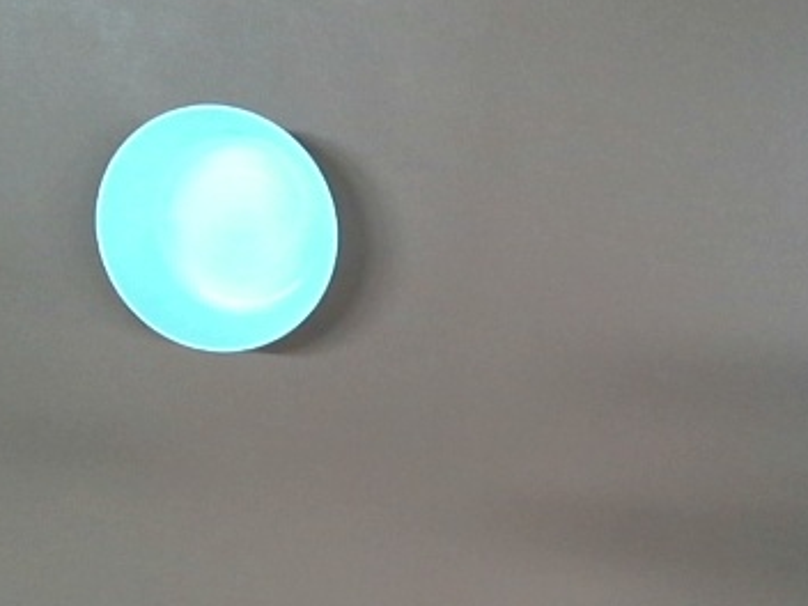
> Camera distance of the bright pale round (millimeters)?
about 468 mm
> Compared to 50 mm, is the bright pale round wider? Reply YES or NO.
YES
